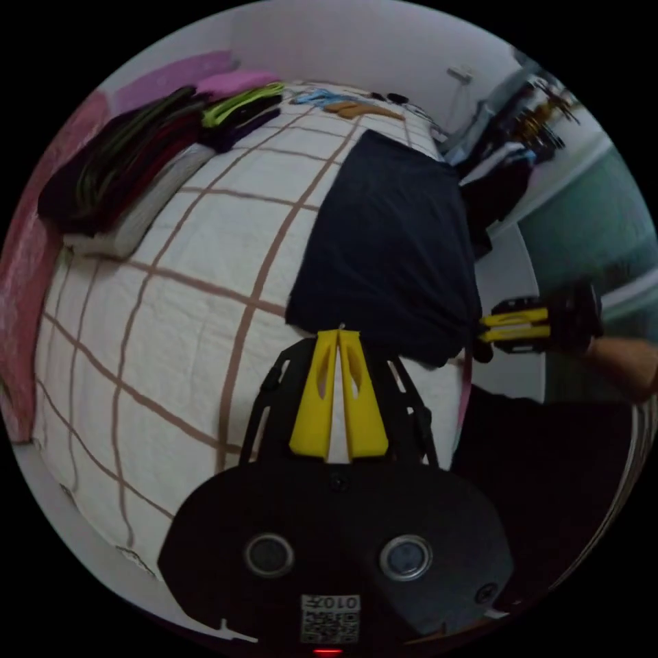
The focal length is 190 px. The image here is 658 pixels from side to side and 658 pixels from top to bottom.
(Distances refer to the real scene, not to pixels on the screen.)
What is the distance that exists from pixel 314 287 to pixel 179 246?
0.231 m

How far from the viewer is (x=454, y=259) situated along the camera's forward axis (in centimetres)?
28.8

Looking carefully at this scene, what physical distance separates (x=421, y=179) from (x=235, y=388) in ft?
1.792

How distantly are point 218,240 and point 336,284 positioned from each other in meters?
0.188

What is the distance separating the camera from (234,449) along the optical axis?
18.1 centimetres

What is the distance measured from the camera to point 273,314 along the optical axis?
0.738 feet

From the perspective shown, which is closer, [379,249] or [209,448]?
[209,448]

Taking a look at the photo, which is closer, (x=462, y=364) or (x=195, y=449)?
(x=195, y=449)

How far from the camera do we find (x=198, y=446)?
0.173 meters

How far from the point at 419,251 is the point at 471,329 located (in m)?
0.151

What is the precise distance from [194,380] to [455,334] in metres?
0.355

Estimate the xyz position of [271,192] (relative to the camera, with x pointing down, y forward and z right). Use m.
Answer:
(-0.243, 0.266, -0.106)

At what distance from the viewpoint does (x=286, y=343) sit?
0.220 m

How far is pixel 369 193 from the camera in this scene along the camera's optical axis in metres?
0.289

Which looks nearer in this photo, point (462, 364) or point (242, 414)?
point (242, 414)

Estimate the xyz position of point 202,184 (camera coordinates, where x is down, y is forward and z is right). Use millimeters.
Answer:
(-294, 250, -255)

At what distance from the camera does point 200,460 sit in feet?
0.556

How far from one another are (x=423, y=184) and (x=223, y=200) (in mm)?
417

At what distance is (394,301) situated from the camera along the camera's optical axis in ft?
0.789

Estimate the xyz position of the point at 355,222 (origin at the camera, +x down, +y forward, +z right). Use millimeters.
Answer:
(-171, 262, 33)

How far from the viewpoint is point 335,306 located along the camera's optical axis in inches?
8.72
